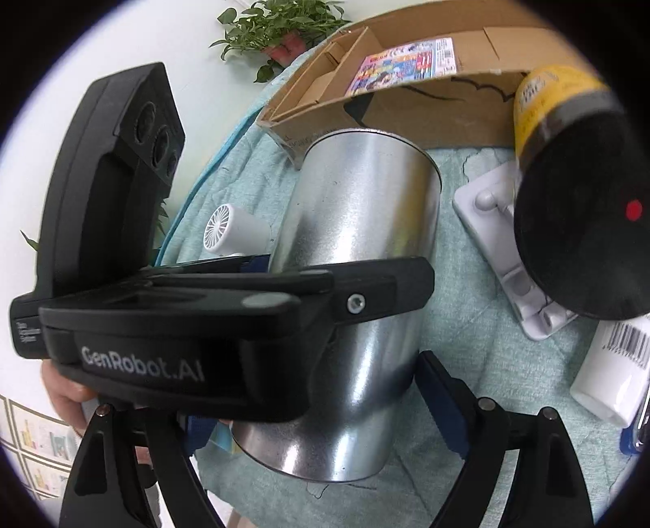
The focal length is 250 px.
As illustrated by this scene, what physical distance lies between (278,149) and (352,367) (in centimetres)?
31.2

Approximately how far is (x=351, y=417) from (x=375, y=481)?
69 mm

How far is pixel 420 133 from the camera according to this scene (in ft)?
0.484

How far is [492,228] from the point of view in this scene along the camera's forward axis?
0.109 m

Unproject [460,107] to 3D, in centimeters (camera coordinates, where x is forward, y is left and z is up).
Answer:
(11.1, -8.3, 10.8)

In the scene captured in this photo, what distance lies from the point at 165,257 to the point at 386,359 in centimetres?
39.9

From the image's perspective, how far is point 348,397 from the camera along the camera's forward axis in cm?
8.0

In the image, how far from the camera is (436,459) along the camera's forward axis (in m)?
0.092

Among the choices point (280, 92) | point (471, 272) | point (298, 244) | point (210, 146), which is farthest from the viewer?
point (210, 146)

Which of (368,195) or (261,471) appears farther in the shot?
(261,471)

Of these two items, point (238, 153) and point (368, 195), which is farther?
point (238, 153)

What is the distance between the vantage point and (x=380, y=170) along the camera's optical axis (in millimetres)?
90

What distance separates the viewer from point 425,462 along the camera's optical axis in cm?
9.5

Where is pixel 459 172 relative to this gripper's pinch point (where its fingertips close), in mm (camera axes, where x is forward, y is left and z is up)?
(14, -90, 112)

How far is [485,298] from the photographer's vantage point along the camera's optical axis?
0.111 meters

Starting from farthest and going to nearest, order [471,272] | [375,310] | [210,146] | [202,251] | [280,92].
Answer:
1. [210,146]
2. [202,251]
3. [280,92]
4. [471,272]
5. [375,310]

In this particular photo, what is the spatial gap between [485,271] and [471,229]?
0.025 meters

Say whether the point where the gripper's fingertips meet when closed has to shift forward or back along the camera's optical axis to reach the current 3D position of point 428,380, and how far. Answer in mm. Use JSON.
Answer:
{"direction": "back", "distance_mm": 37}

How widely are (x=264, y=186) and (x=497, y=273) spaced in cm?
26.7

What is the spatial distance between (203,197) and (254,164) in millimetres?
108

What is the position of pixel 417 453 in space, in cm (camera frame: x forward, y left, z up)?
(10.0, -4.6, -8.8)

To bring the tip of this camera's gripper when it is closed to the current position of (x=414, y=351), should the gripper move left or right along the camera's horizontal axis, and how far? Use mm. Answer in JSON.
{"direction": "right", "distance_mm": 35}

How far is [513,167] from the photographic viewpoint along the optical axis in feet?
0.358

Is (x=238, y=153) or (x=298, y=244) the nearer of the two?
(x=298, y=244)

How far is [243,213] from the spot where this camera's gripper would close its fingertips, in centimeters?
16.3

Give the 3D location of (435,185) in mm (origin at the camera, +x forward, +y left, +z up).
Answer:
(103, -50, 45)

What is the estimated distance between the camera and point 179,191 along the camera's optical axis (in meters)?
0.598
